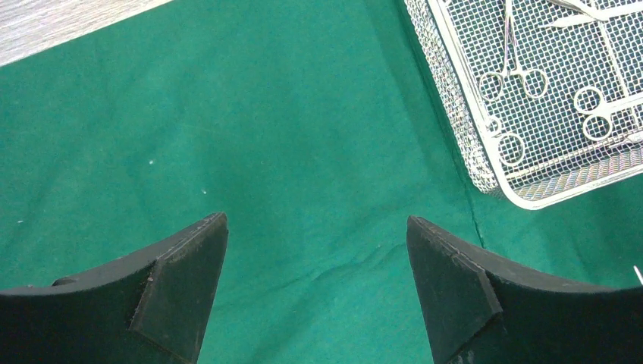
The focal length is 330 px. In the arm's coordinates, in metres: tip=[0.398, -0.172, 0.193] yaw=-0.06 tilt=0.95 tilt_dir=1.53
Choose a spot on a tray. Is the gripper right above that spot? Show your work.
Tray: at (485, 162)
Where the gripper would land: (321, 215)
Offset right in the picture ≈ 0.132 m
Offset up in the picture ≈ 0.044 m
Picture right, in the arm's axes = (cos(yaw), sin(yaw)) = (cos(-0.06), sin(-0.06)) = (0.998, -0.060)
Picture up, in the arm's axes = (-sin(yaw), cos(yaw)) = (0.060, 0.998)
Move = offset right · picture right + offset up · picture up = 0.132 · (0.998, -0.060) + 0.044 · (0.060, 0.998) = (0.134, 0.036) m
Target = tip + move = (0.398, -0.172) + (0.134, 0.036) = (0.532, -0.136) m
Distance to move = √(0.134² + 0.036²) = 0.139 m
Lined up (within 0.02 m)? 0.139 ≥ 0.02, so no
